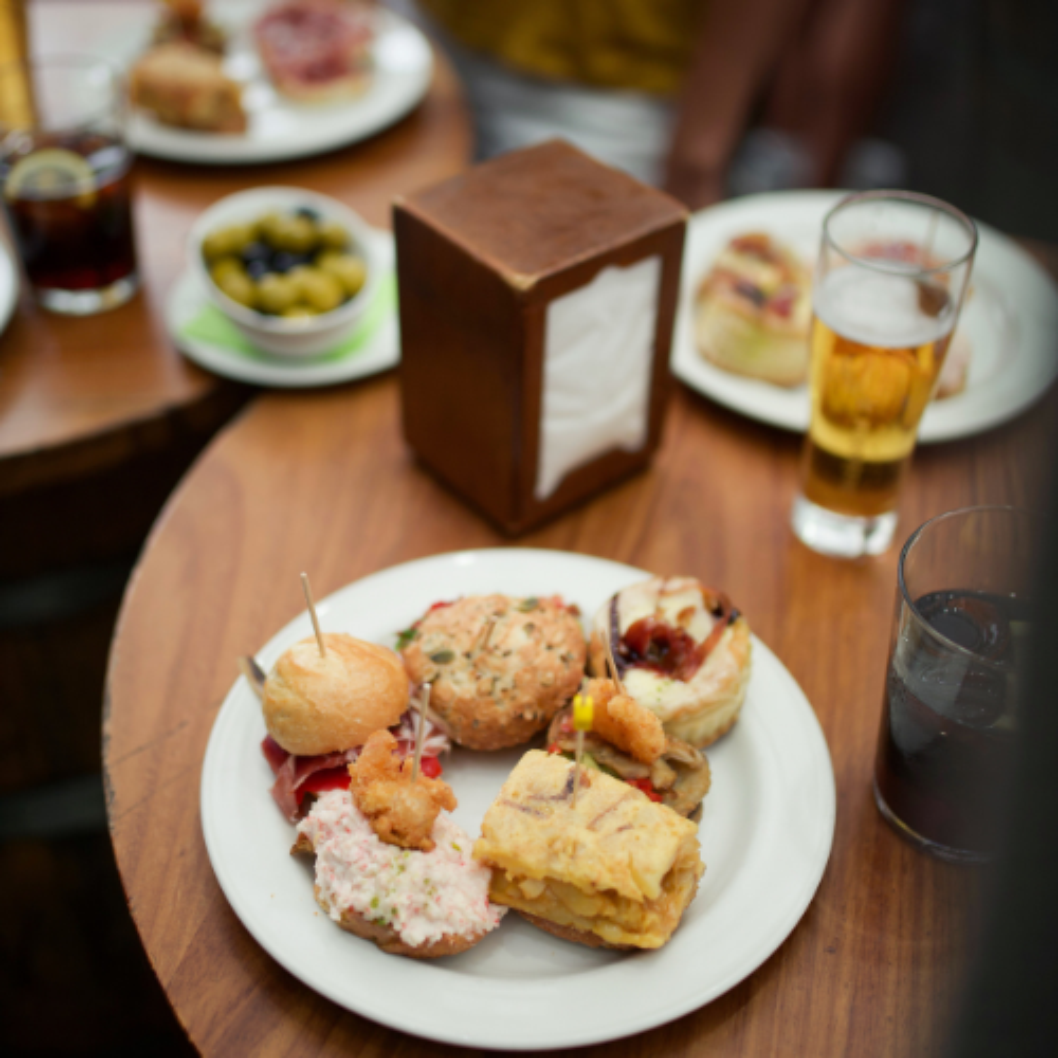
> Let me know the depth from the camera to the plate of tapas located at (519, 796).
581mm
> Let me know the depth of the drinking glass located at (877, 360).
699mm
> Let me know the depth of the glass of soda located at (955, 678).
573mm
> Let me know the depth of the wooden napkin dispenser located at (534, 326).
684mm
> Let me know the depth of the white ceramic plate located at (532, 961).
582mm
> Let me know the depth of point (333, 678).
615mm
